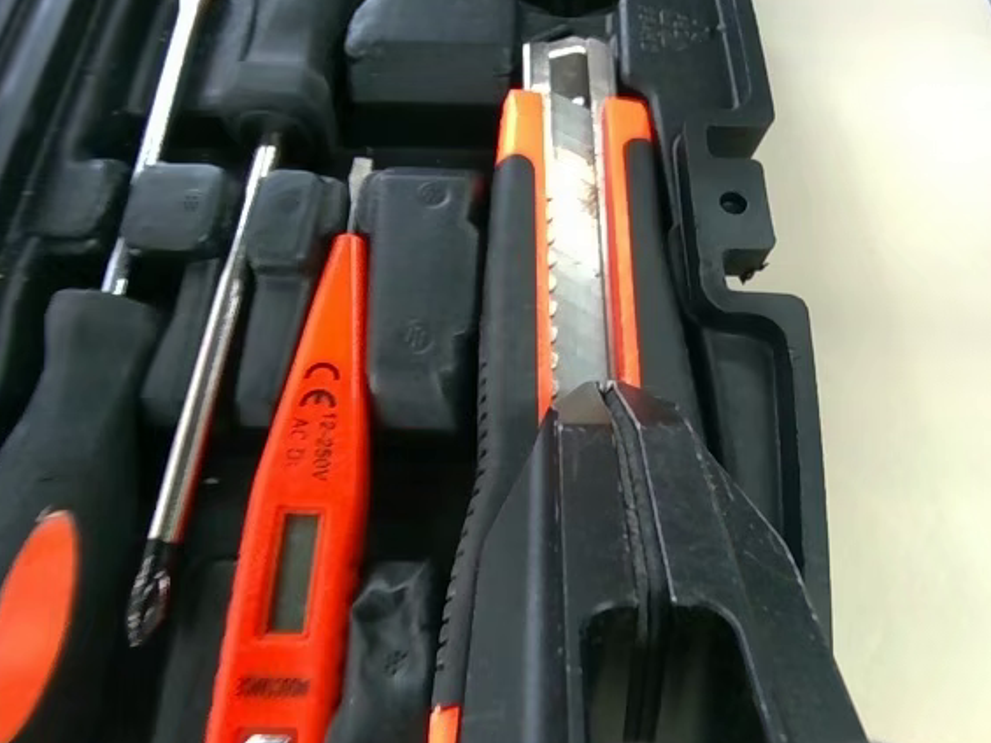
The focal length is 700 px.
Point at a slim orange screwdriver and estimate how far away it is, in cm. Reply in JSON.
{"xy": [295, 554], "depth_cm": 10.2}
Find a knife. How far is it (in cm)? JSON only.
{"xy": [560, 283], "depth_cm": 11.4}
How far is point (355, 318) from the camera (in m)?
0.117
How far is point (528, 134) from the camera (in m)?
0.126
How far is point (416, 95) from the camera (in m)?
0.138
